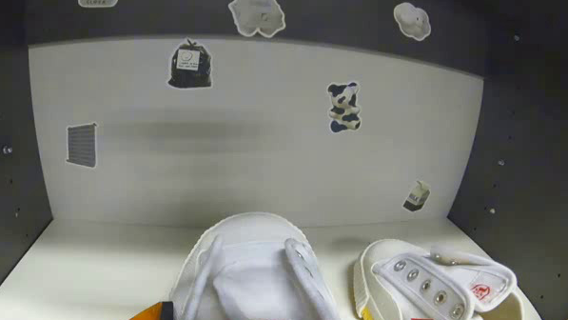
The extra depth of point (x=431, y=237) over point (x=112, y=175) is 0.101 m.
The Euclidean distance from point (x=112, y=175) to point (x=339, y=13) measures 0.297 m.
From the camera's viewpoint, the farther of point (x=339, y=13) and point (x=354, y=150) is point (x=354, y=150).
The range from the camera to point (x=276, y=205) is 0.335 m.
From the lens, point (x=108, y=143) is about 0.261 m away.
